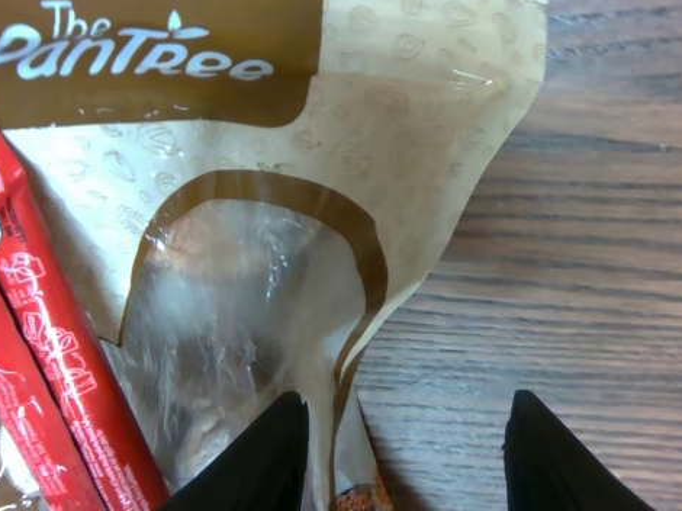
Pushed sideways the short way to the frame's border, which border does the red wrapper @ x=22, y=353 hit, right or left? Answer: left
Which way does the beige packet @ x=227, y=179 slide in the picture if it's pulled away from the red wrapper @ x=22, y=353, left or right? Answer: right
